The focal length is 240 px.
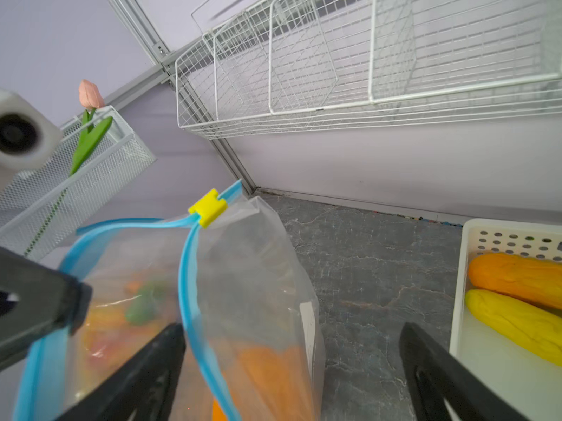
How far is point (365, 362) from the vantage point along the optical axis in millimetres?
337

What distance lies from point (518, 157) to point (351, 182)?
0.267 metres

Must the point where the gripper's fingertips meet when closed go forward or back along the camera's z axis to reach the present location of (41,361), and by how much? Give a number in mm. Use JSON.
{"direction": "back", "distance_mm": 27}

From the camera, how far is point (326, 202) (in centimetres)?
57.6

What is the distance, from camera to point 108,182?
39.5 cm

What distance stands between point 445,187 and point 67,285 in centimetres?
47.2

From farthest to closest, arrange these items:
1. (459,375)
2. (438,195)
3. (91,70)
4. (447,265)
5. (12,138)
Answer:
(91,70), (438,195), (447,265), (12,138), (459,375)

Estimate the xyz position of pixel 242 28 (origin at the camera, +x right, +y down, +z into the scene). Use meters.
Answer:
(-0.061, -0.273, 0.376)

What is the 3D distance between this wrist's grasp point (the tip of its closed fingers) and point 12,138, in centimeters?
15.9

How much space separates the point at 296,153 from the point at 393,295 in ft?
1.113

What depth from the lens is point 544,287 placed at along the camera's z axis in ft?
0.853

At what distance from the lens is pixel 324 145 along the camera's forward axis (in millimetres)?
483

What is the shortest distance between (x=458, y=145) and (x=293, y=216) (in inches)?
14.26

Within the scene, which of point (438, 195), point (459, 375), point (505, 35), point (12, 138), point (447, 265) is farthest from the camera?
point (438, 195)

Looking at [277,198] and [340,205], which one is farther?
[277,198]

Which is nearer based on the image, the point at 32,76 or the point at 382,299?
the point at 382,299

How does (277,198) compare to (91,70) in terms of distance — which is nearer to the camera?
(91,70)

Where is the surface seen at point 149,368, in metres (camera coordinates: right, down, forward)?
(-0.041, 0.047, 0.077)

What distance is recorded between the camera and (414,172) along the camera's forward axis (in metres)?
0.407

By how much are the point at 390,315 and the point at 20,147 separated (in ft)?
1.379

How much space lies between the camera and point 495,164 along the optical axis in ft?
1.061

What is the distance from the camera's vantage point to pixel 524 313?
10.13 inches

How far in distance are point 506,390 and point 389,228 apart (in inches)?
9.92

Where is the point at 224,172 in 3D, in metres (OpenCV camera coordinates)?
(-0.167, -0.108, 0.716)

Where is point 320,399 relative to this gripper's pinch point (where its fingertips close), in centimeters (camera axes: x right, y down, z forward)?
(5.2, 19.6, 23.6)

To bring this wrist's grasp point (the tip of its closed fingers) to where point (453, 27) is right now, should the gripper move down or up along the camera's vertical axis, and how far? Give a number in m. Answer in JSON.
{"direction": "up", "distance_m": 0.233}

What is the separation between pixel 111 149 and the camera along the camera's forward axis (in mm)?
391
